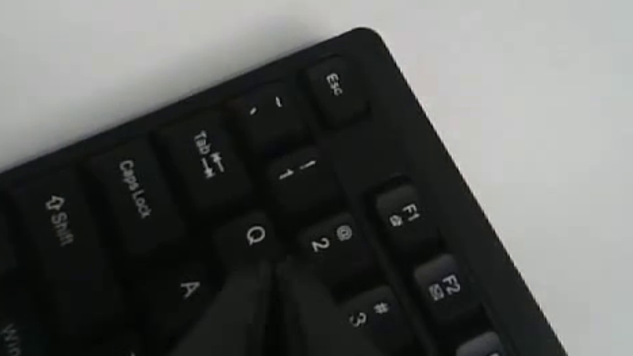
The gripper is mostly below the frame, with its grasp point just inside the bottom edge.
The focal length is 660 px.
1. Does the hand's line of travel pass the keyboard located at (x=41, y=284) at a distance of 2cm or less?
Nope
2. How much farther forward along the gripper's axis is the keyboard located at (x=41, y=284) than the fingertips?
34mm
